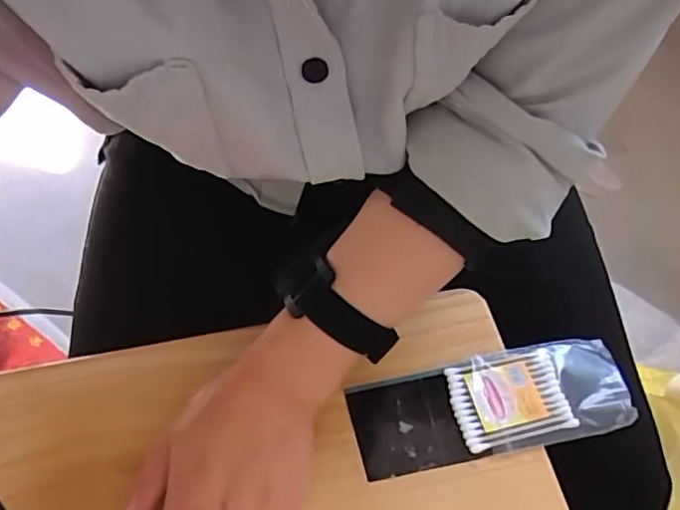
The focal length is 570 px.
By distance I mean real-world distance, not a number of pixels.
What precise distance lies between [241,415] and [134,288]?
0.208m

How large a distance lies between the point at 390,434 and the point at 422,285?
0.101 meters

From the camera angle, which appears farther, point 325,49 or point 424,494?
point 424,494

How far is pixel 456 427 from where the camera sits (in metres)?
0.360

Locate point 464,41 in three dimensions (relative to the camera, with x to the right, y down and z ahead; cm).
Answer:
(4.9, -8.5, 22.7)

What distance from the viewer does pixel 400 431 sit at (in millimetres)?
359

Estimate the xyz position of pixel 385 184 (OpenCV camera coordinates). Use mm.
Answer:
(25, -38, 310)

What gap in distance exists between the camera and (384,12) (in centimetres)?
23.7

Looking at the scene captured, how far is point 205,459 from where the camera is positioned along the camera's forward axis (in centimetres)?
31.4

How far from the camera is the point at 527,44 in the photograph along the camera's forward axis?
10.02 inches

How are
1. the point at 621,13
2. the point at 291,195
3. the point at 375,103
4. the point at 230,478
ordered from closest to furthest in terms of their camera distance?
1. the point at 621,13
2. the point at 375,103
3. the point at 230,478
4. the point at 291,195

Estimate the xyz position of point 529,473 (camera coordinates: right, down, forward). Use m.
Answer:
(0.114, 0.132, 0.345)

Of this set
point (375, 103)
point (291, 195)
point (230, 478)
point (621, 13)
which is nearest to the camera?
point (621, 13)

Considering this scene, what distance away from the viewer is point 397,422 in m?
0.362

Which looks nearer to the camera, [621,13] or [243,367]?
[621,13]

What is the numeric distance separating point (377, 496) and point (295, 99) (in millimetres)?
231

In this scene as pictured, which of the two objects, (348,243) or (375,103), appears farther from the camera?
(348,243)

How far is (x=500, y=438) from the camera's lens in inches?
13.93

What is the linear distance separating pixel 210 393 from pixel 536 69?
249 millimetres

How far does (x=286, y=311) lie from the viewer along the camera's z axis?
335mm

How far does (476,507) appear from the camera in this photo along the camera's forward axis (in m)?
0.336

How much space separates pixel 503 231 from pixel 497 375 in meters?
0.120

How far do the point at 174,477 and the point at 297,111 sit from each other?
0.682 ft
